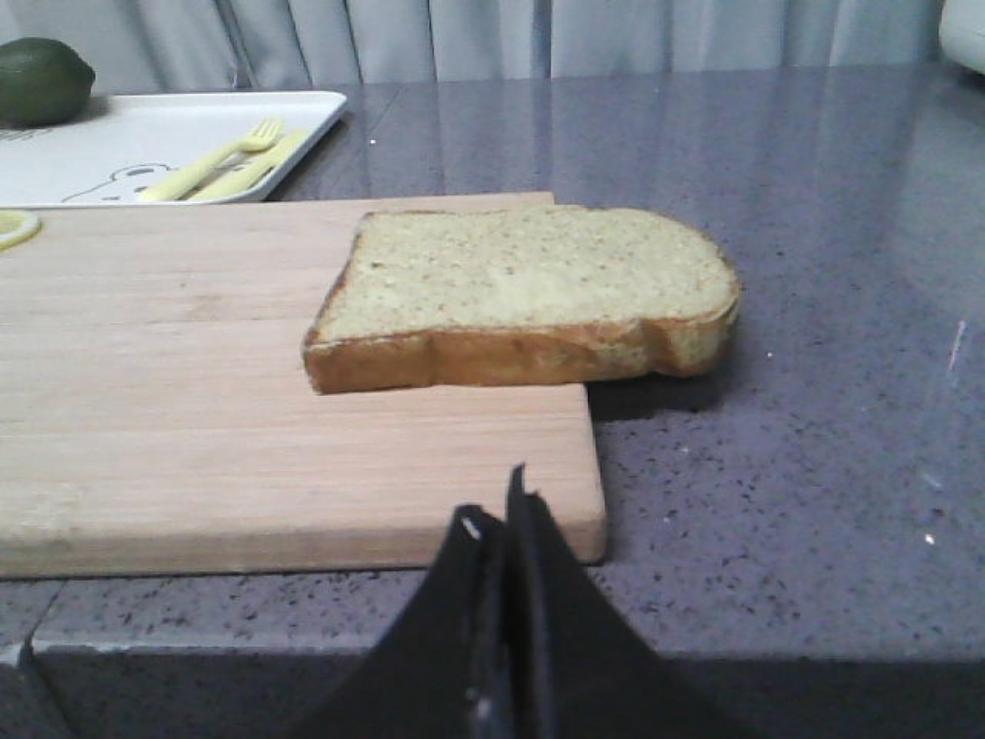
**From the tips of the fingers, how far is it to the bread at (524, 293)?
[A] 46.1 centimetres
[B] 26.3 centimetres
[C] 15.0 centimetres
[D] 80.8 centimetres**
[C]

